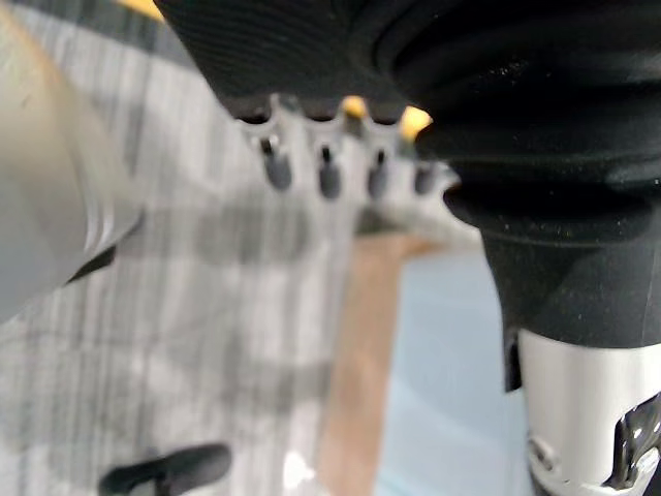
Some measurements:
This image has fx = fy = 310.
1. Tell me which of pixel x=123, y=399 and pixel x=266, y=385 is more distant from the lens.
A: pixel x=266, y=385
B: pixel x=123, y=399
A
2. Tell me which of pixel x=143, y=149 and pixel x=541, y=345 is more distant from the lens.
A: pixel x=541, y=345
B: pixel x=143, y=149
B
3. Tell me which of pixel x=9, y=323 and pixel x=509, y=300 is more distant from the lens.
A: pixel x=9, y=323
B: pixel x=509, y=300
A
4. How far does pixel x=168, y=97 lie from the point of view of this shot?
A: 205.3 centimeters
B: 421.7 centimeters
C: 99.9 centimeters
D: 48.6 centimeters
D
